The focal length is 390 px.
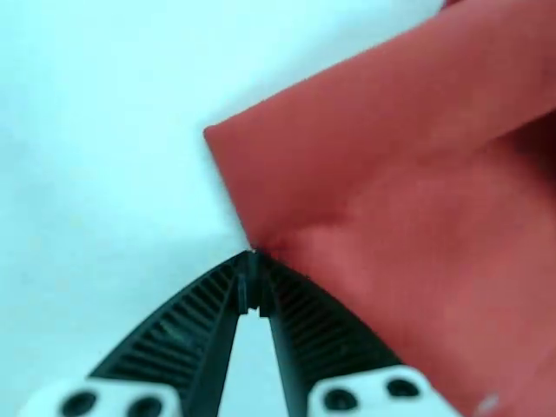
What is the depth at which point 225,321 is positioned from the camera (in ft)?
0.336

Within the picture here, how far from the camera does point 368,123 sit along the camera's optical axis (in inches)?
4.77

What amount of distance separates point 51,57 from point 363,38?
92mm

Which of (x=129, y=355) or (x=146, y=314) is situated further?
(x=146, y=314)

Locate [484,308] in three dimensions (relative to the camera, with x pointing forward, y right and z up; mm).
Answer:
(145, 76, -37)

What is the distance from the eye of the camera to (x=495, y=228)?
0.140 m

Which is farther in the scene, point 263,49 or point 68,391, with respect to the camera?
point 263,49

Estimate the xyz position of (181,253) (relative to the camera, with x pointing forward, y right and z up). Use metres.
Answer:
(0.134, -0.033, -0.015)

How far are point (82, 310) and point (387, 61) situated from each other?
0.442ft

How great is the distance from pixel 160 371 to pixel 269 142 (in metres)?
0.072

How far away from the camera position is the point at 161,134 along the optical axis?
0.123 meters

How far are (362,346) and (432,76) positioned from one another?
8.0cm

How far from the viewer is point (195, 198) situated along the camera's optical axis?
12.9 centimetres

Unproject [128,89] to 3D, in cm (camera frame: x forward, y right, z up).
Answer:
(11.9, -4.5, 3.6)

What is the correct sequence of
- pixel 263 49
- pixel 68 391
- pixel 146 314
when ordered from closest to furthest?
1. pixel 68 391
2. pixel 263 49
3. pixel 146 314

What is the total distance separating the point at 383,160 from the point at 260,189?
4.1 centimetres

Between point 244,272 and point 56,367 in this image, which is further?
point 56,367

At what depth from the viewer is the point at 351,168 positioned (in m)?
0.126

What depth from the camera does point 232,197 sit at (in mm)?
128

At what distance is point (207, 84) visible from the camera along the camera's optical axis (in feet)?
0.382

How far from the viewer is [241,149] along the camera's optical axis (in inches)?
4.88

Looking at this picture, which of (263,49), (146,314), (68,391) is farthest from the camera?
(146,314)

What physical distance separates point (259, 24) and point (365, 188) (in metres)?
0.060
